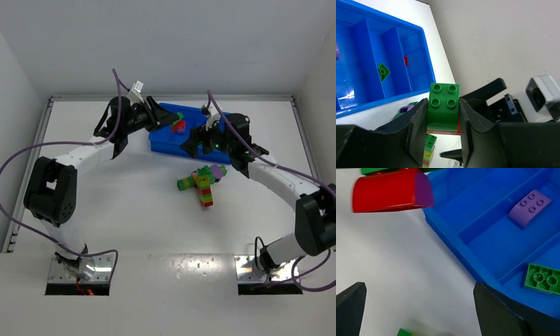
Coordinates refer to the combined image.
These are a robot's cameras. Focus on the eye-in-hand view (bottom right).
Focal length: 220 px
[request] Give your best guess for how wide the purple brick at pixel column 529, row 208 is.
A. 1.2 centimeters B. 2.0 centimeters C. 3.2 centimeters
[reply] C
[request] What is the length of the purple brick at pixel column 529, row 208 at its widest or tallest, whichever is longer?
A. 5.8 centimeters B. 3.5 centimeters
[reply] A
[request] What depth would a depth sensor at the camera report for the green brick at pixel column 545, row 279?
A. 13.9 centimeters B. 6.6 centimeters C. 3.2 centimeters D. 29.0 centimeters
[reply] D
[request] Say the depth of the purple brick at pixel column 529, row 208.
A. 65.2 centimeters B. 45.9 centimeters C. 32.3 centimeters
[reply] C
